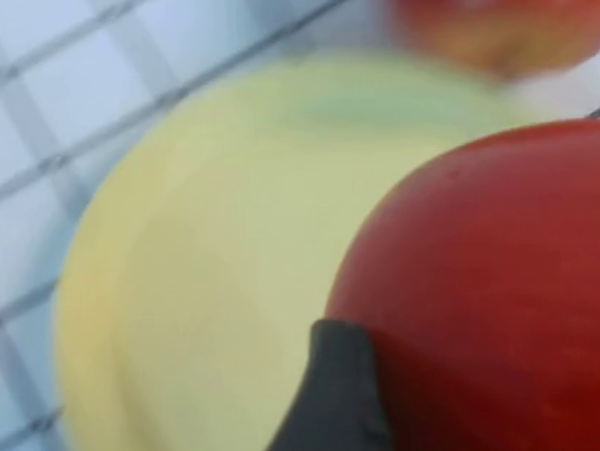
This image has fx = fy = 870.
- Give me the depth of the surface at (35, 415). Roughly is fine.
- ~290 mm.
- Can you tell how far the surface at (69, 22) is from the camera? Roughly is fine.
- ~317 mm.
- The surface at (83, 223) — depth? Roughly is fine.
- ~282 mm.
- Please tell me the depth of the surface at (387, 13) as seen from the camera. Roughly is fine.
- ~302 mm.
- Depth estimate for the surface at (35, 204), please. Roughly is fine.
- ~305 mm.
- how far between the surface at (259, 207) and the surface at (35, 204)
Roughly is fine.
- ~80 mm.
- Depth to the surface at (552, 28), please. Roughly is fine.
- ~239 mm.
- What's the distance to the surface at (259, 207) from the camera position? Roughly is fine.
- ~290 mm.
